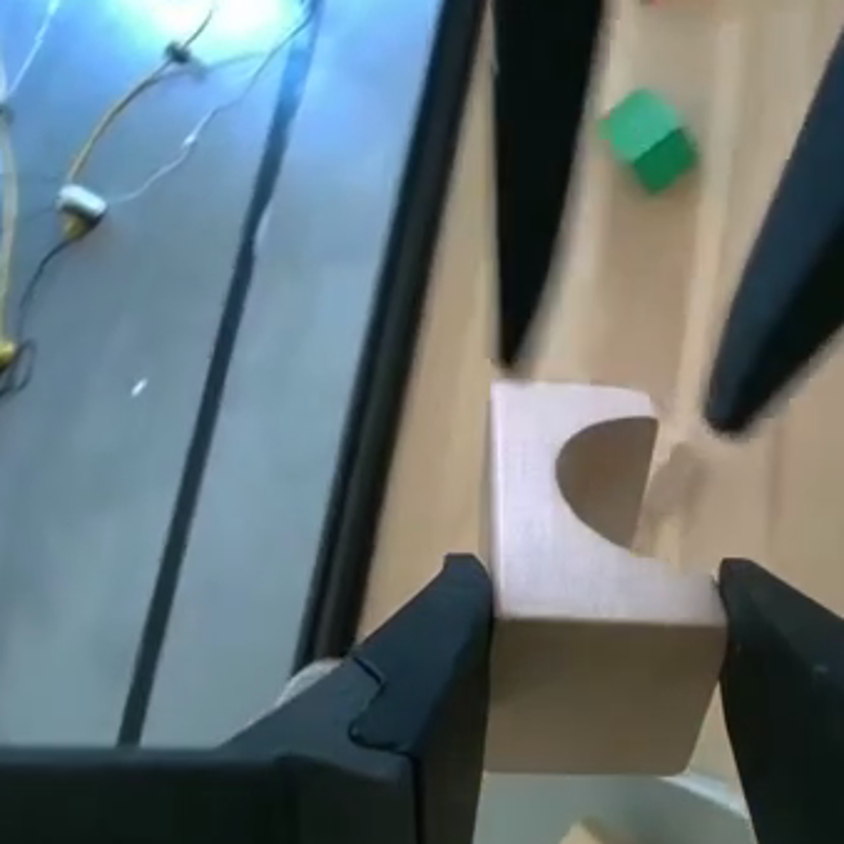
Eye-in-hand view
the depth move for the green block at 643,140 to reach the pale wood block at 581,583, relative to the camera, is closer
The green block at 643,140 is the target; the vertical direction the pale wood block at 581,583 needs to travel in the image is up.
